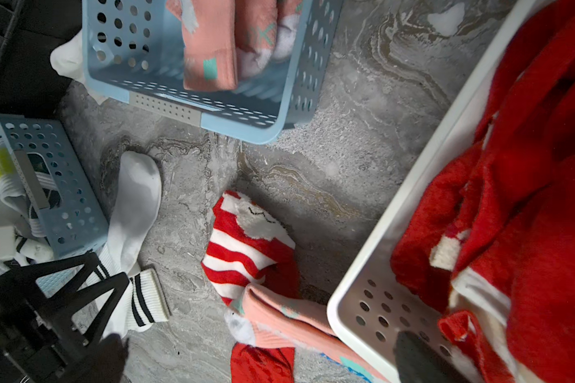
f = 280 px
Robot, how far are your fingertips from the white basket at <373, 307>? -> 13.4 cm.
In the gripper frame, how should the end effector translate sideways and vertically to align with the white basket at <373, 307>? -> 7.8 cm right and 7.2 cm down.
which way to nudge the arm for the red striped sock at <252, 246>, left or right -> Left.
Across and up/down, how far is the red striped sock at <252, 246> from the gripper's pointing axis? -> 1.2 cm left and 6.7 cm down.
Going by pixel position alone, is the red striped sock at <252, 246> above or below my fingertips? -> Above.
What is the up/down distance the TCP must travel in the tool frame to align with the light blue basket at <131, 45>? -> 8.7 cm up.
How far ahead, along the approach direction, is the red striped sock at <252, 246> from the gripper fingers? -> 14.4 cm.
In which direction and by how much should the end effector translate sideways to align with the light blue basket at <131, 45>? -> 14.0 cm left.
